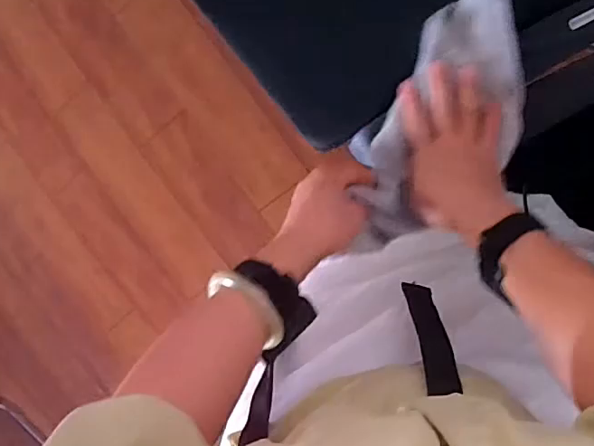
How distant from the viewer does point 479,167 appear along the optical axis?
49.8cm

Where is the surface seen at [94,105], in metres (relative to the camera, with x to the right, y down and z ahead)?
(-0.499, -0.307, 1.297)

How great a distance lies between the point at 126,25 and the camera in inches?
49.15

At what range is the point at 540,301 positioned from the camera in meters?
0.357

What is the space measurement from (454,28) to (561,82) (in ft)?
0.388

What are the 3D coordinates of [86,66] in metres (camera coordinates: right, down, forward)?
(-0.526, -0.407, 1.286)

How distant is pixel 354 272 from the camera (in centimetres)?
70.5

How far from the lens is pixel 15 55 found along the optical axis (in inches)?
52.43

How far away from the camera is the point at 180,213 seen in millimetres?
1285

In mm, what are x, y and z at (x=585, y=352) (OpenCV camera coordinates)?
(185, 78, 317)

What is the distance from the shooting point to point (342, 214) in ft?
1.613

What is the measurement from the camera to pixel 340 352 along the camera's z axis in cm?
55.2

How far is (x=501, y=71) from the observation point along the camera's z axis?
506 mm
